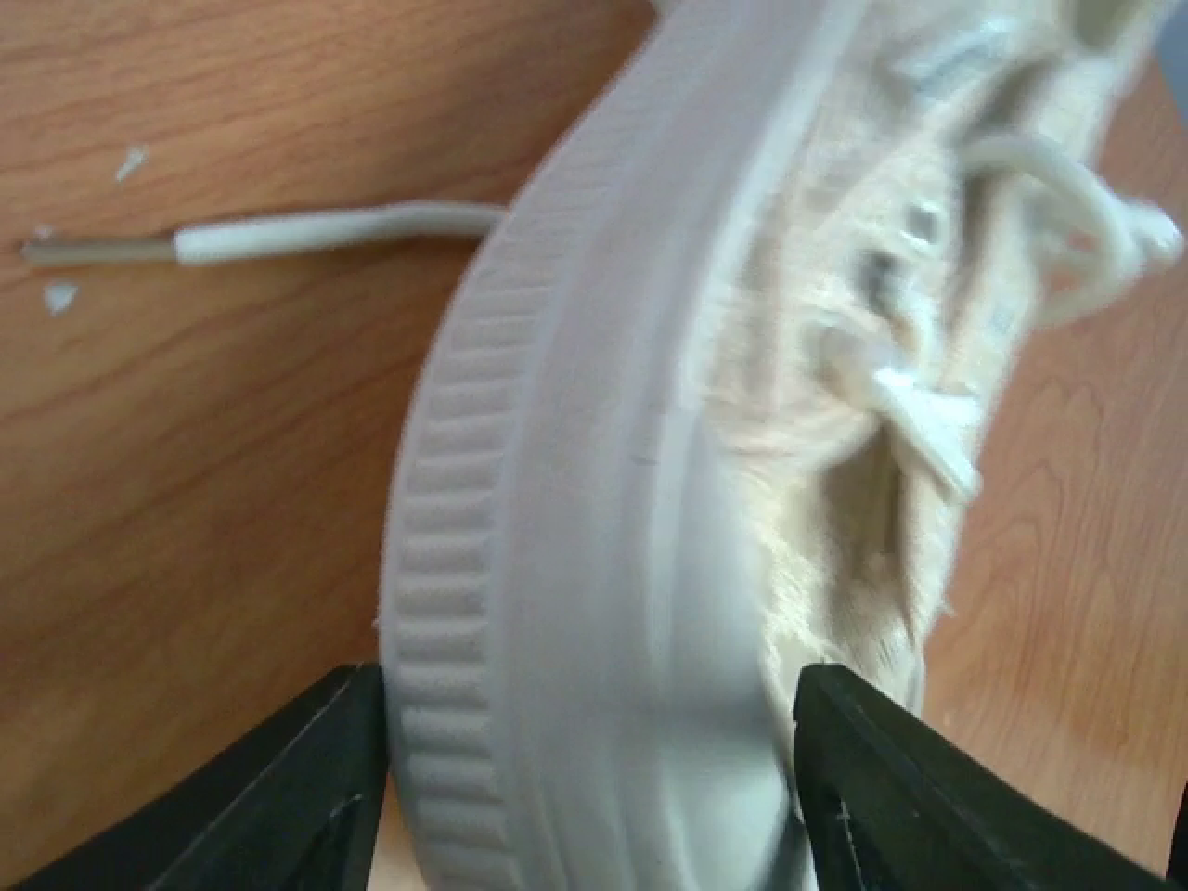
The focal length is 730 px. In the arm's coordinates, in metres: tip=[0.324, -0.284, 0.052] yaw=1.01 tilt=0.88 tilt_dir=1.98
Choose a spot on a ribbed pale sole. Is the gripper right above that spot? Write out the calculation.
Ribbed pale sole: pixel (557, 557)
Where the gripper would land: (592, 710)
Gap right in the image ≈ -0.013 m
Gap up in the image ≈ 0.019 m
Image right, in the arm's axes = (cos(yaw), sin(yaw)) = (cos(1.01), sin(1.01)) = (0.532, 0.847)
Image up, in the arm's axes = (-sin(yaw), cos(yaw)) = (-0.847, 0.532)
Move = gap right × image right + gap up × image up = -0.013 × (0.532, 0.847) + 0.019 × (-0.847, 0.532) = (-0.023, -0.001) m
Goal = tip + move = (0.324, -0.284) + (-0.023, -0.001) = (0.301, -0.285) m
Distance to move = √((-0.023)² + (-0.001)²) = 0.023 m
Lined up (within 0.02 m)? 0.023 ≥ 0.02, so no
